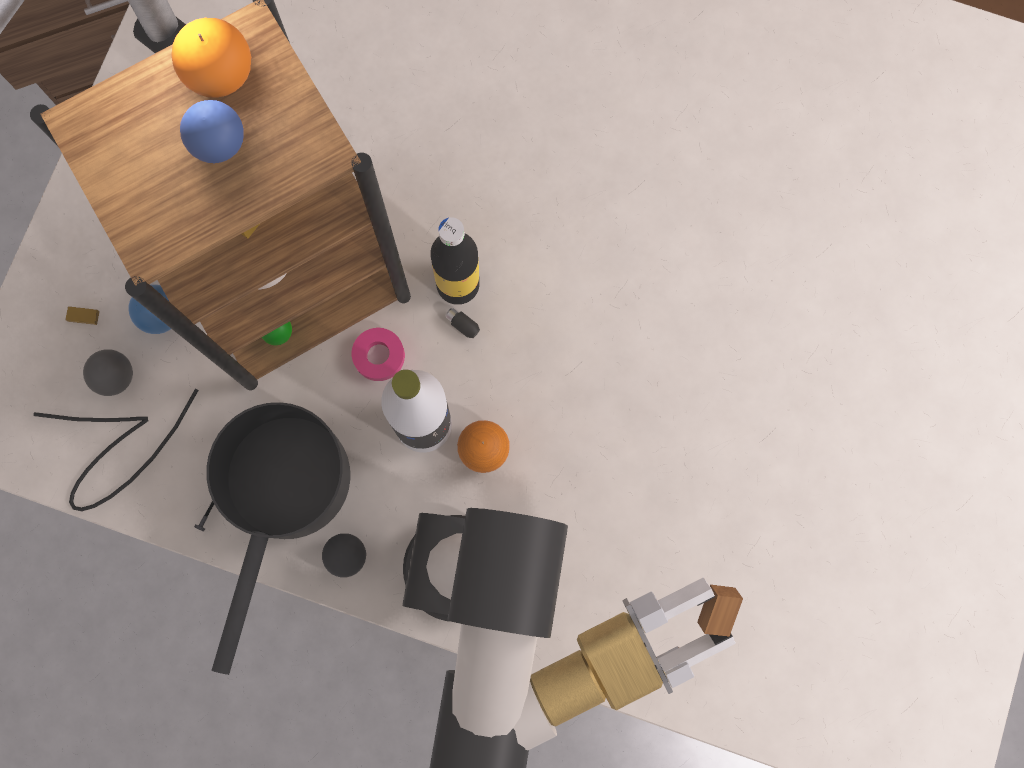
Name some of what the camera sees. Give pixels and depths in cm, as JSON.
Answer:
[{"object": "bottle", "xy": [455, 263], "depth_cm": 134.6}]

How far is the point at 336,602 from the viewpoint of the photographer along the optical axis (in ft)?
4.683

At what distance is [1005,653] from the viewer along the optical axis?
1.428m

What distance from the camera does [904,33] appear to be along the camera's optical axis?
5.215 feet

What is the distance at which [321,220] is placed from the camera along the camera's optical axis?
118.5 centimetres

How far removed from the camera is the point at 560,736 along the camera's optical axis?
7.557 ft

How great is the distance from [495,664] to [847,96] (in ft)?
3.204

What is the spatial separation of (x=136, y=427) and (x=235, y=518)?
7.89 inches

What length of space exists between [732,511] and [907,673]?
0.305 meters

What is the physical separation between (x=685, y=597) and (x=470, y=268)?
48.3cm

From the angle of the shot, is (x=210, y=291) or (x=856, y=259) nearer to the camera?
(x=210, y=291)

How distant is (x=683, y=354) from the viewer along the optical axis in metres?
1.496

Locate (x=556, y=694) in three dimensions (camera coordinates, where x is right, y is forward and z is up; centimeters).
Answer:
(4.8, 117.2, -33.3)

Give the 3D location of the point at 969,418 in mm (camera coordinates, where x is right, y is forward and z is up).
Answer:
(623, 1485, -47)

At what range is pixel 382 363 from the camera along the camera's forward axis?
1.468 m

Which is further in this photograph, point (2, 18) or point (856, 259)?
point (856, 259)

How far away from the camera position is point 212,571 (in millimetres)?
2356

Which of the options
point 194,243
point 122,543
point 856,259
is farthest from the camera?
point 122,543
